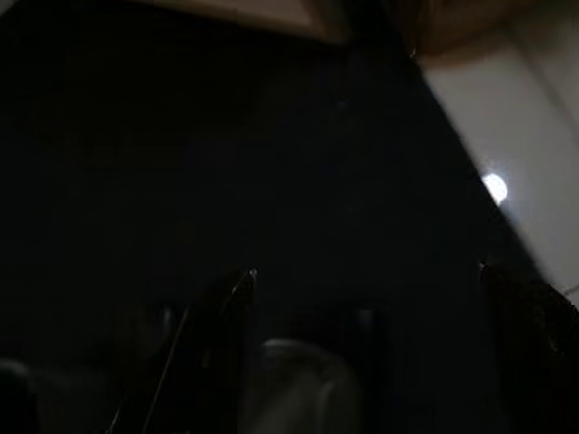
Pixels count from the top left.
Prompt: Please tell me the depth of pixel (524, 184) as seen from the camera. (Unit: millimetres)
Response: About 593 mm

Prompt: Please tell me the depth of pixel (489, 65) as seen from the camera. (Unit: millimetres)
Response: About 614 mm

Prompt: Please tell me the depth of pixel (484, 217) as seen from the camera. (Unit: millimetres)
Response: About 609 mm

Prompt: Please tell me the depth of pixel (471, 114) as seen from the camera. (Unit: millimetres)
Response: About 611 mm

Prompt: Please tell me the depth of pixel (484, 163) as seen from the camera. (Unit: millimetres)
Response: About 608 mm

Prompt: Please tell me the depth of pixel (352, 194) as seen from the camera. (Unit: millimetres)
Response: About 648 mm

